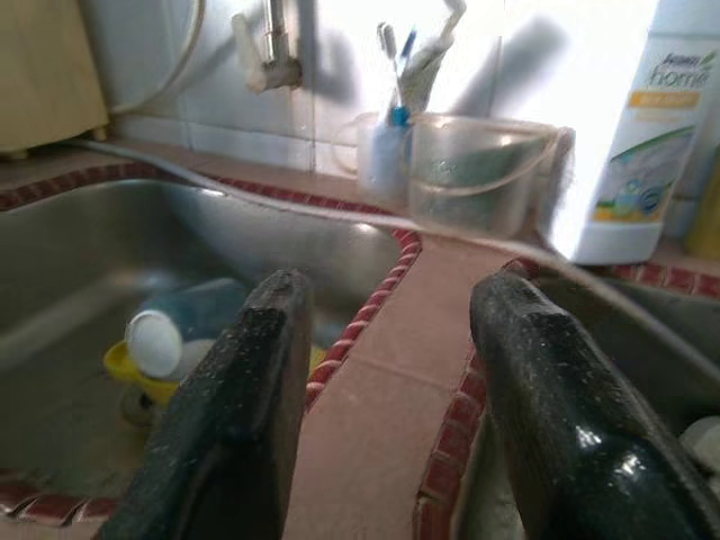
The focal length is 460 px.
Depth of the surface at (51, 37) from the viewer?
~20.6in
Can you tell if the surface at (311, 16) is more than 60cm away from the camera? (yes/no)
no
